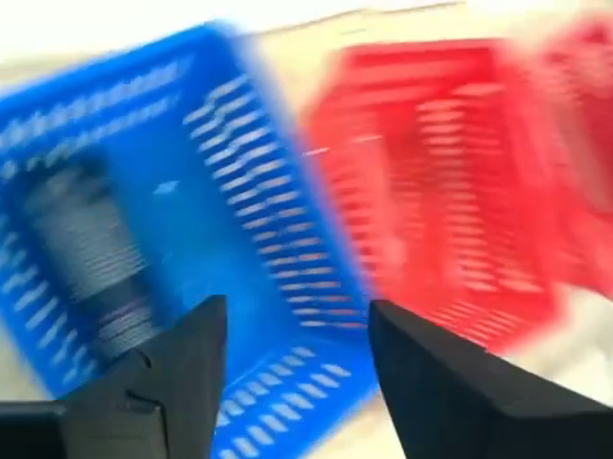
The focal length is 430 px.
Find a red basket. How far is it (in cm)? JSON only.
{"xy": [430, 158], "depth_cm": 26.6}
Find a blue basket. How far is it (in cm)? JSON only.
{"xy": [165, 109], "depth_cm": 19.1}
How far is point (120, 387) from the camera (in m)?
0.06
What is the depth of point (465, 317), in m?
0.24
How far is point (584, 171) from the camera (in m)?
0.32
